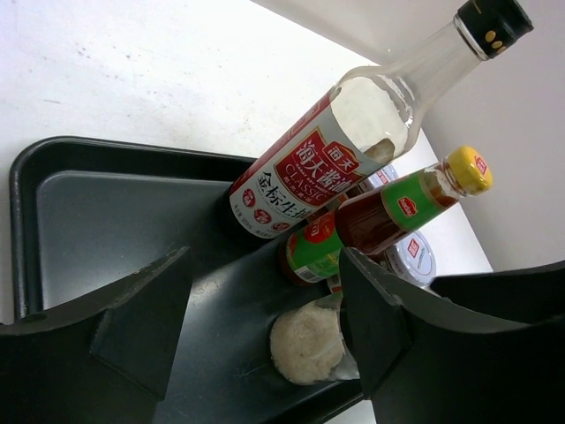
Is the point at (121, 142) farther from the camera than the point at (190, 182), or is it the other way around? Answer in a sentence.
The point at (190, 182) is the more distant one.
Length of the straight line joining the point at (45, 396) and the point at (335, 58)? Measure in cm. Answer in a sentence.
It comes to 68.0 centimetres.
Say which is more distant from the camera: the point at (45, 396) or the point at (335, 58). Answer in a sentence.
The point at (335, 58), it's more distant.
